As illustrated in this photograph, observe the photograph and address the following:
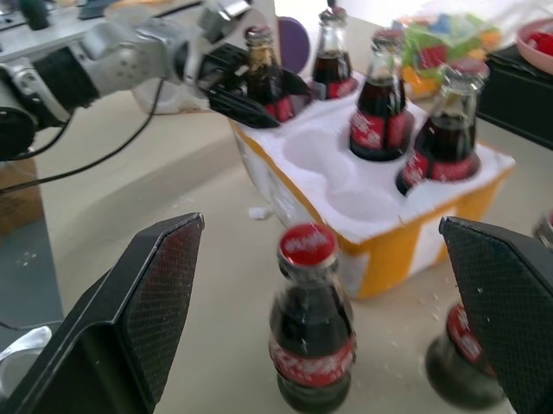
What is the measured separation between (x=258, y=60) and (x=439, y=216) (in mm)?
217

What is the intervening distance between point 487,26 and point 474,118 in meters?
0.38

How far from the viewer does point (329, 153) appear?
35.6cm

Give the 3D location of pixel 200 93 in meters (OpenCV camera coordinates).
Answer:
(-0.075, -0.119, 0.358)

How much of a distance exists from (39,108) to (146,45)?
0.12 meters

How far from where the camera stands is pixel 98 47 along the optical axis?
1.087ft

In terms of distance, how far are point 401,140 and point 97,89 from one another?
1.020 feet

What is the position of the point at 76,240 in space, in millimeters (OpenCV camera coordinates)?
(-236, 41, 407)

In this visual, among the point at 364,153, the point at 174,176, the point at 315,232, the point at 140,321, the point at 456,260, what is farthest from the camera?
the point at 174,176

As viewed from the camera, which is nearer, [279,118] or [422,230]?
[422,230]

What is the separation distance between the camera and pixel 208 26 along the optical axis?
34.4cm

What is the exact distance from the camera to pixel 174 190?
0.45 meters

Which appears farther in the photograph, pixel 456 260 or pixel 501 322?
pixel 456 260

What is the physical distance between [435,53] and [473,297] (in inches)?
21.41

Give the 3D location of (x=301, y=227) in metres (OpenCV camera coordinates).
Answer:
(0.013, 0.010, 0.159)

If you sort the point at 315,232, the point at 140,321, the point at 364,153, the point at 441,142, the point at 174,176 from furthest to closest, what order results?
1. the point at 174,176
2. the point at 364,153
3. the point at 441,142
4. the point at 315,232
5. the point at 140,321

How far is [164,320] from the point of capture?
7.2cm

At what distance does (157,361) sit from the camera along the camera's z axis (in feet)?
0.23

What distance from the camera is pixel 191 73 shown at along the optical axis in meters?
0.35

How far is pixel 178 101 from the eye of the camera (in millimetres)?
565

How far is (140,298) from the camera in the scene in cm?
6.3

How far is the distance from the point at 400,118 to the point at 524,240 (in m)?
0.27

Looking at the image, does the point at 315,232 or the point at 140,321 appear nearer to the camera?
the point at 140,321
